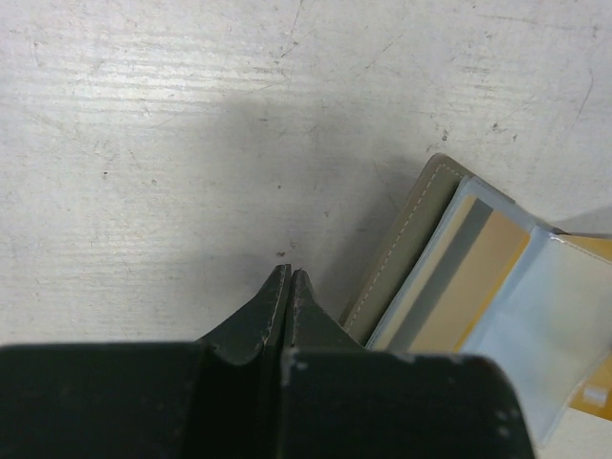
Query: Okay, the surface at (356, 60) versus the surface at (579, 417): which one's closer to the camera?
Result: The surface at (356, 60)
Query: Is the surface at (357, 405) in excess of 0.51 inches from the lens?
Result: Yep
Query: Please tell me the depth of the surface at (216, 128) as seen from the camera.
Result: 5.6 inches
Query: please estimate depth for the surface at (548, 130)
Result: 6.5 inches
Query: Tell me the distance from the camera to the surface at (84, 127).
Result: 5.3 inches
